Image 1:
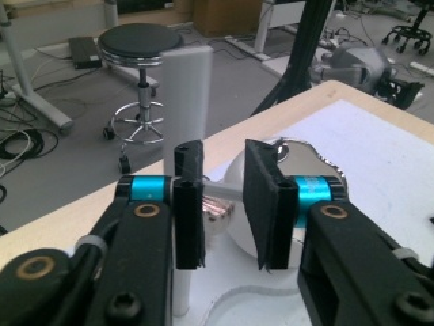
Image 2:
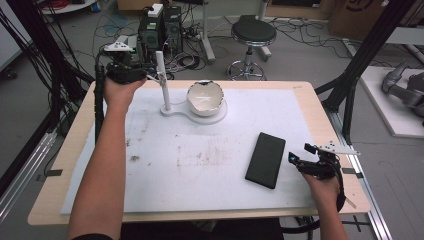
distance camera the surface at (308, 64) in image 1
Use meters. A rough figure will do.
approximately 1.4 m
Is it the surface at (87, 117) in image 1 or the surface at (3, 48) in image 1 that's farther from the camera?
the surface at (3, 48) in image 1
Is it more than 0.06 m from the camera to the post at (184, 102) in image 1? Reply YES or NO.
YES
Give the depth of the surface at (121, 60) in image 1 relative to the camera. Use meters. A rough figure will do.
approximately 1.0 m
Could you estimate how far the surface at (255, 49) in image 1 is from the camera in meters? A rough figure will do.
approximately 2.3 m
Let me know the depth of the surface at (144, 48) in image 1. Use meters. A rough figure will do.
approximately 1.0 m
